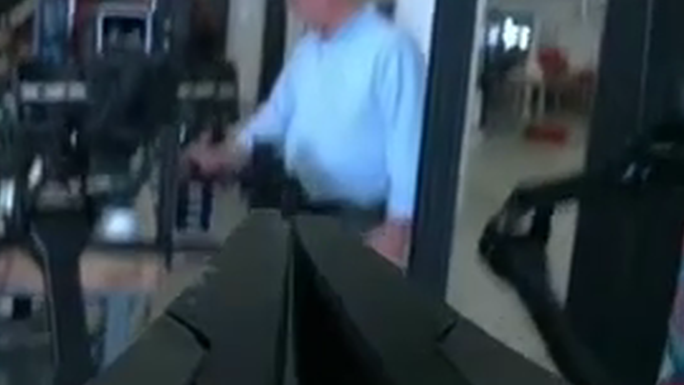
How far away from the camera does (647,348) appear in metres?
3.138

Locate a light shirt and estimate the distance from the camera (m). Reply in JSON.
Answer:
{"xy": [345, 117], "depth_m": 2.247}

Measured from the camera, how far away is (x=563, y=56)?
549.3cm

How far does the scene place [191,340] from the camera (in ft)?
0.229

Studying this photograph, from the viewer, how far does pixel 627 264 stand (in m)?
3.204

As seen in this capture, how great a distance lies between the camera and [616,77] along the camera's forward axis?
3.248m

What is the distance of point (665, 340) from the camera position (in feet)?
10.036

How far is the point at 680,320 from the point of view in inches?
119.82
